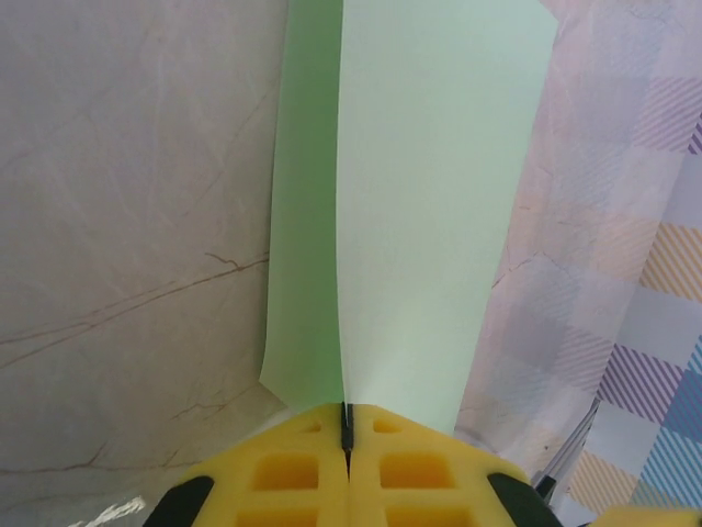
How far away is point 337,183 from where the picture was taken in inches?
3.53

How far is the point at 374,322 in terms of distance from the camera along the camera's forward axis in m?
0.115

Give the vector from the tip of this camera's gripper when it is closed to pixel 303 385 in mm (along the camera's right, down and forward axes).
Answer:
(-10, -8, 6)

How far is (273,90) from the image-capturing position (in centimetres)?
7.2

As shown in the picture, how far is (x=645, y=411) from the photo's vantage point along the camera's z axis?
0.587 meters

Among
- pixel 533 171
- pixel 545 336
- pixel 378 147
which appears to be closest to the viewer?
pixel 378 147

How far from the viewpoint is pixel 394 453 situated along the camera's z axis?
69mm

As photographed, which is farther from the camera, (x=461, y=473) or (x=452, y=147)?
(x=452, y=147)

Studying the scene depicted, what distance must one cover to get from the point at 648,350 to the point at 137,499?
2.228 feet

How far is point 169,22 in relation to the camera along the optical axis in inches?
2.26

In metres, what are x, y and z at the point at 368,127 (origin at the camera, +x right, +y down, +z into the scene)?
(0.005, -0.029, 0.091)

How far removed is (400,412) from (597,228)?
0.206 m

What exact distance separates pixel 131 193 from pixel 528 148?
0.460 ft

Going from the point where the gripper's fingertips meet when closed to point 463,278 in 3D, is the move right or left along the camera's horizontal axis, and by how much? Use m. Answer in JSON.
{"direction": "right", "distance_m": 0.040}

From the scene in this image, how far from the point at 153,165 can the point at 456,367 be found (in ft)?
0.467

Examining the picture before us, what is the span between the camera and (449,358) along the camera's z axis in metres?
0.162

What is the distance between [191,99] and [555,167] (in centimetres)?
16.6

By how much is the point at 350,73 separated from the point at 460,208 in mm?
62

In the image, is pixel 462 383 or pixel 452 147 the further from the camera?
pixel 462 383

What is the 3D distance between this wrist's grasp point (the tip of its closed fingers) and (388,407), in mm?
47

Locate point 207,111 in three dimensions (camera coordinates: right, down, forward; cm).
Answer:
(-2.1, -2.3, 6.5)

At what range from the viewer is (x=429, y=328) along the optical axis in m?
0.141

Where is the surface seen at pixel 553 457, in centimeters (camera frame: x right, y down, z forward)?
(22.1, 20.4, 45.3)

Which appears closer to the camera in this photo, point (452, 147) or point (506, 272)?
point (452, 147)

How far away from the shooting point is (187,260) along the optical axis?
0.070 m

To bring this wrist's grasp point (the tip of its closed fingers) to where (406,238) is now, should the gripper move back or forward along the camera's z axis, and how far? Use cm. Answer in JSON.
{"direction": "forward", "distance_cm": 2.2}

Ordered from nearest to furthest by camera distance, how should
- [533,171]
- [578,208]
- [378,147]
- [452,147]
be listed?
[378,147] → [452,147] → [533,171] → [578,208]
